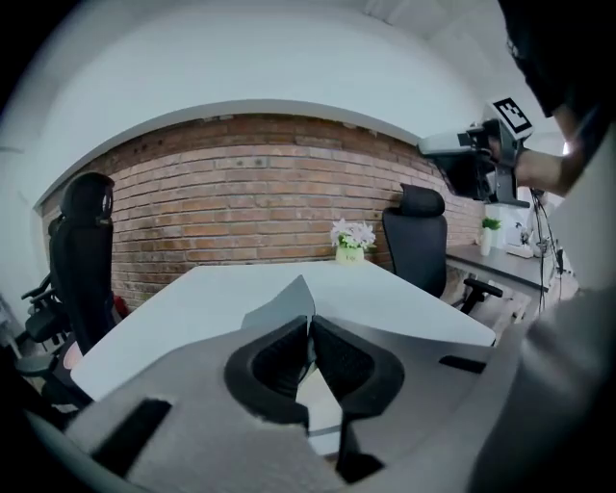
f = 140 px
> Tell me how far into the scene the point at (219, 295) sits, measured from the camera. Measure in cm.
roughly 36.3 cm
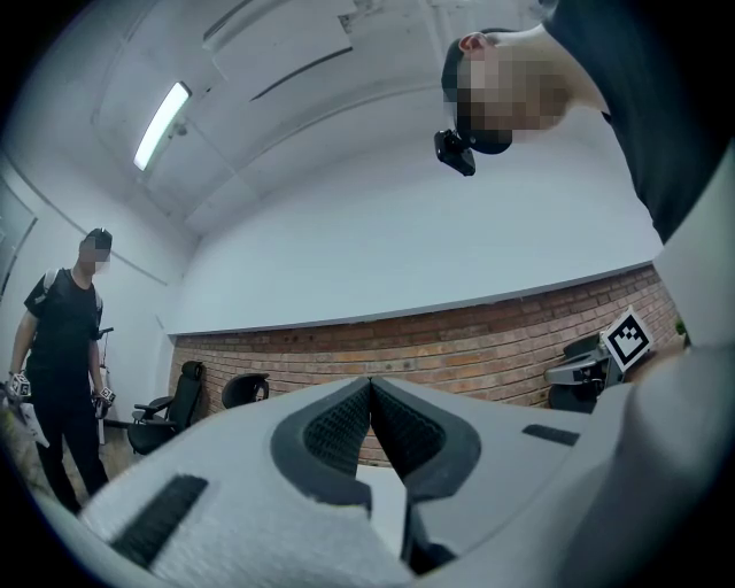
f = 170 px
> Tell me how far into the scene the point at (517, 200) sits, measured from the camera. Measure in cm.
roughly 75.8 cm
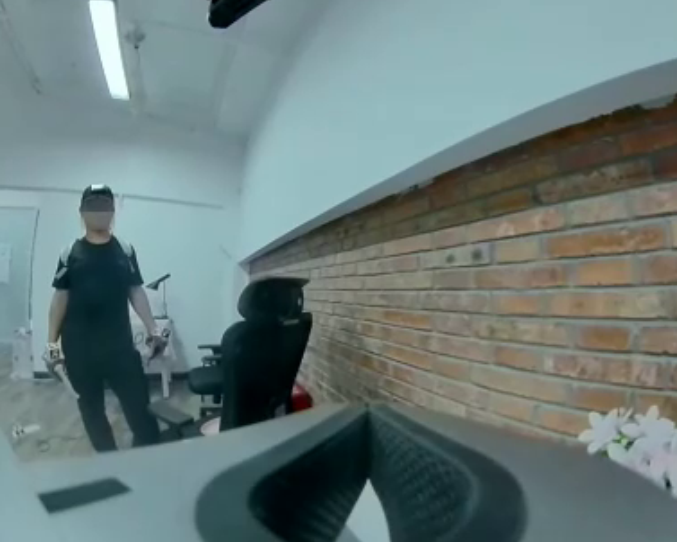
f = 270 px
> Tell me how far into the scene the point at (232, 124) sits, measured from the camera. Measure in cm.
roughly 316.8 cm
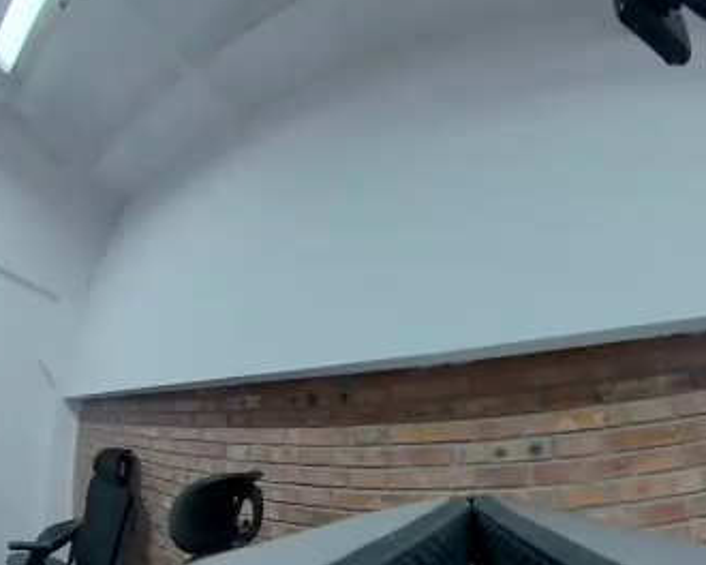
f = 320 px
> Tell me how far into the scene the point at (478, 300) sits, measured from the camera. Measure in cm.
roughly 70.0 cm
